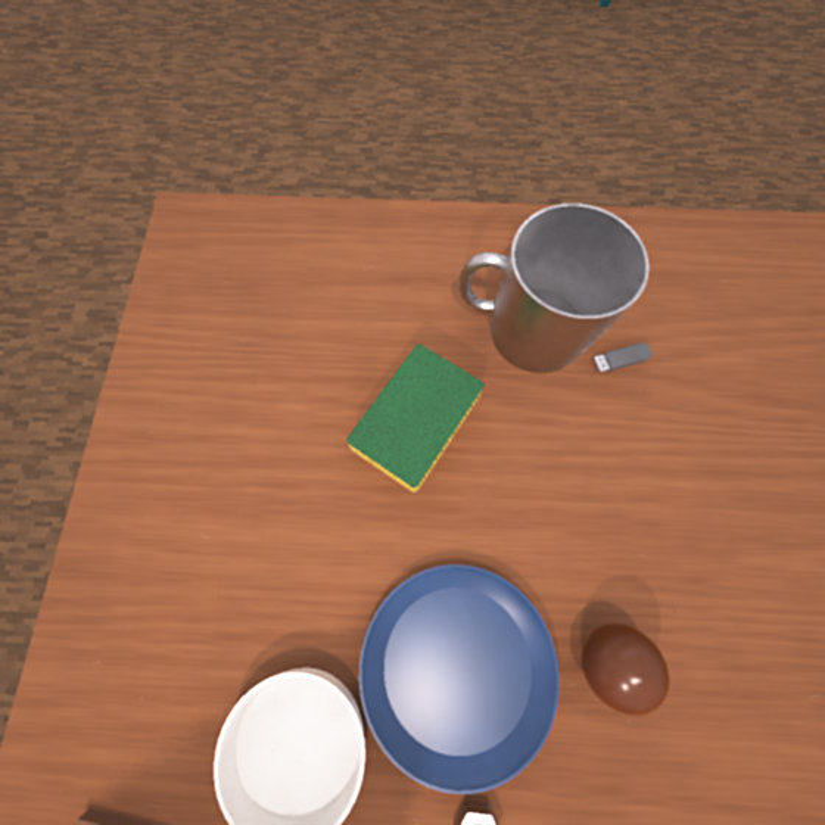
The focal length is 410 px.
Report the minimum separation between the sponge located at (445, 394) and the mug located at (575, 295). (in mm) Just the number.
41
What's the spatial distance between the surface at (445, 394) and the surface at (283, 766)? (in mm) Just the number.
280
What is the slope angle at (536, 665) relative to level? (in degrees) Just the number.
23
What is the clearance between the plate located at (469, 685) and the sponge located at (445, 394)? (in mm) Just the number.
58
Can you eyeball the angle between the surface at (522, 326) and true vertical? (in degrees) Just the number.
1
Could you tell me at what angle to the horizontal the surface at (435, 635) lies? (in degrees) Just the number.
0
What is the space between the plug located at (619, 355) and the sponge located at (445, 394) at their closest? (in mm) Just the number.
108
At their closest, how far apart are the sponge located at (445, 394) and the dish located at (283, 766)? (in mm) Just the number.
138
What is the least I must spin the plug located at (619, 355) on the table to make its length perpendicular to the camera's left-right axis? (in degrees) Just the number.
74
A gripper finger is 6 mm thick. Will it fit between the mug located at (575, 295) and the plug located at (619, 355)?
yep
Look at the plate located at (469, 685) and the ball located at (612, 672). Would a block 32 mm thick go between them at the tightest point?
nope
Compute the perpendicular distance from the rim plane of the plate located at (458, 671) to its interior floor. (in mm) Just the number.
9
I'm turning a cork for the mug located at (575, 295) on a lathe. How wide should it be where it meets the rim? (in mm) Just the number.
89
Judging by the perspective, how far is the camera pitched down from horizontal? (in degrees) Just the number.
73
